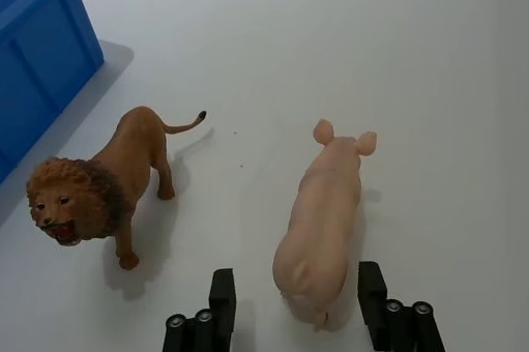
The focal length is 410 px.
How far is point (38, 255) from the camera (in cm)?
20.7
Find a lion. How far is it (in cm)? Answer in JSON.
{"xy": [101, 187], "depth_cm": 16.0}
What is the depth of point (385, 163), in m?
0.245
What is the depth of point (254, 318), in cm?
18.9
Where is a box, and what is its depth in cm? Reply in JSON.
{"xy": [6, 53], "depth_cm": 21.5}
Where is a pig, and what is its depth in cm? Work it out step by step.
Position in the image: (322, 223)
Edges: (290, 215), (354, 231)
Size in pixels = sqrt((354 - 290)^2 + (231 - 215)^2) = 66 px
Actual size: about 2.8 cm
Distance = focal length * actual size / size in pixels = 410 * 2.8 / 66 = 17.4 cm
